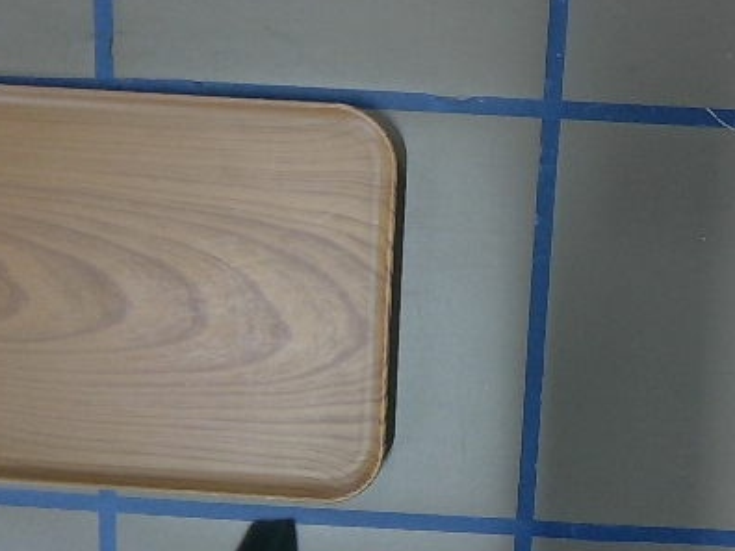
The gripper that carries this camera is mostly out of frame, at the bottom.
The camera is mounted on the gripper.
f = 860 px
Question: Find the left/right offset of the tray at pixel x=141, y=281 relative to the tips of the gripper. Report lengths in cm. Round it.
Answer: Left by 21 centimetres.

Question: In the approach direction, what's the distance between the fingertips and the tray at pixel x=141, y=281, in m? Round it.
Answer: About 0.33 metres.

